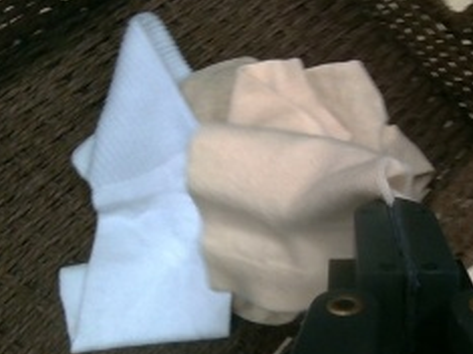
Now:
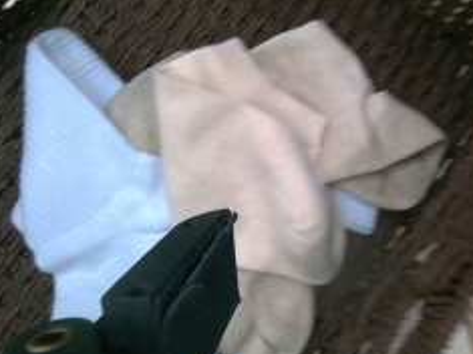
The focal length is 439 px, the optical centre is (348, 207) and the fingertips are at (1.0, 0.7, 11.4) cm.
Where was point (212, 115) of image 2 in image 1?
[276, 113]
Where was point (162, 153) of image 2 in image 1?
[228, 133]
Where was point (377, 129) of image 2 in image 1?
[387, 152]
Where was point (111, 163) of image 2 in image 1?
[176, 131]
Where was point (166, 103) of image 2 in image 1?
[241, 95]
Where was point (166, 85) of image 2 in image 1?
[245, 81]
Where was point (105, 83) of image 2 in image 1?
[177, 65]
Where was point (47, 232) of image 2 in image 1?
[110, 176]
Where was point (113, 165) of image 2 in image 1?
[177, 133]
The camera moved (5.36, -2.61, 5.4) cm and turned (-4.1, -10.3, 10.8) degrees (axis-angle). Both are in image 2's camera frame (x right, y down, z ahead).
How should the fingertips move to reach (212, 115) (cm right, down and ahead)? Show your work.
Match in image 1: (276, 113)
Lens distortion: small
Without the rotation = (276, 113) rotated by (4.1, 10.3, -10.8) degrees = (335, 89)
Shift in x = 335 - 212 = 123 px
Pixels from centre = 335 - 348 = -13 px
Depth = (focal length * move right - pixels from centre * move ahead) / shift = (439 * 5.36 - (-13) * 5.4) / 123 = (2353.04 - (-70.2)) / 123 = 2423.24 / 123 = 19.7 cm
Right of the camera = (x - centre x) * depth / focal length = (212 - 348) * 19.7 / 439 = -6.1 cm
Down from the camera = (y - centre y) * depth / focal length = (115 - 207) * 19.7 / 439 = -4.1 cm
From the fingertips = (right, down, depth) - fingertips = (-6.1, -4.1, 19.7) - (1.0, 0.7, 11.4) = (-7.1, -4.8, 8.3) cm
Between the fingers? no
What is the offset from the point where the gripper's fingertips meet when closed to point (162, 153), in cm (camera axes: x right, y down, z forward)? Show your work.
Match in image 1: (228, 133)
Lens distortion: small
Without the rotation = (228, 133) rotated by (4.1, 10.3, -10.8) degrees = (294, 120)
Shift in x = 294 - 162 = 132 px
Pixels from centre = 294 - 348 = -54 px
Depth = (focal length * move right - pixels from centre * move ahead) / shift = (439 * 5.36 - (-54) * 5.4) / 132 = (2353.04 - (-291.6)) / 132 = 2644.64 / 132 = 20.0 cm
Right of the camera = (x - centre x) * depth / focal length = (162 - 348) * 20.0 / 439 = -8.5 cm
Down from the camera = (y - centre y) * depth / focal length = (153 - 207) * 20.0 / 439 = -2.5 cm
From the fingertips = (right, down, depth) - fingertips = (-8.5, -2.5, 20.0) - (1.0, 0.7, 11.4) = (-9.5, -3.2, 8.6) cm
Between the fingers? no
